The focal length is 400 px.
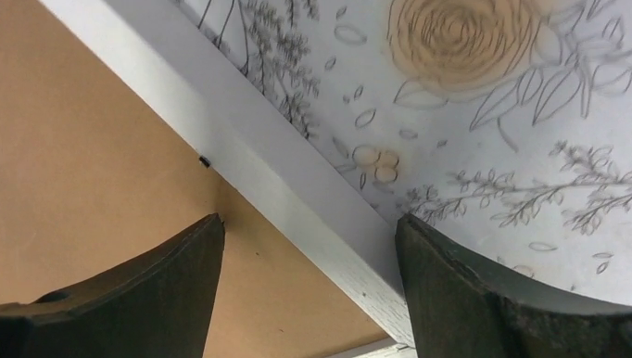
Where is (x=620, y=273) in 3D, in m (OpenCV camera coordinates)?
(0.102, 0.032, 0.135)

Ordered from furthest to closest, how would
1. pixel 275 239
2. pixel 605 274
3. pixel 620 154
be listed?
pixel 275 239
pixel 605 274
pixel 620 154

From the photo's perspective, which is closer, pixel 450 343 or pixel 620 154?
pixel 450 343

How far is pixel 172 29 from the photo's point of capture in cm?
12.8

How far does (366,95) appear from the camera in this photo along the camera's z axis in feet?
0.424

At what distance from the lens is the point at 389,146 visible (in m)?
0.137

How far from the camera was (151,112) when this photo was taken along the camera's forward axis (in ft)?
0.504

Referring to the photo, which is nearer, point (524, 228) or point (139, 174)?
point (524, 228)

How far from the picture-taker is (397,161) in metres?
0.139

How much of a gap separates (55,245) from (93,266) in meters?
0.025

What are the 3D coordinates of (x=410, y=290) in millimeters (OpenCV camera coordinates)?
(30, 36, 130)

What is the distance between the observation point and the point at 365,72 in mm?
125

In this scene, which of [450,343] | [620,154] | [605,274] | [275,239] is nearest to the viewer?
[450,343]

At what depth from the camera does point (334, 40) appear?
0.123 metres

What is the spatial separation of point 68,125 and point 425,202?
0.151m

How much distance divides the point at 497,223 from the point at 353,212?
5.0 centimetres

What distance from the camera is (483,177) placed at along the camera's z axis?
13.2cm

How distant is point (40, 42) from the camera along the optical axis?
151 mm

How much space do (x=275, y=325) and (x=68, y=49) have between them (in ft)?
0.498

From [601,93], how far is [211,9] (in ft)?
0.388

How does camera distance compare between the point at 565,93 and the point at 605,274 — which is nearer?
the point at 565,93

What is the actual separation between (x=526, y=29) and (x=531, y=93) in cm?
1.8

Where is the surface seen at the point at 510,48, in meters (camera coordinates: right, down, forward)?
(0.053, -0.036, 0.109)
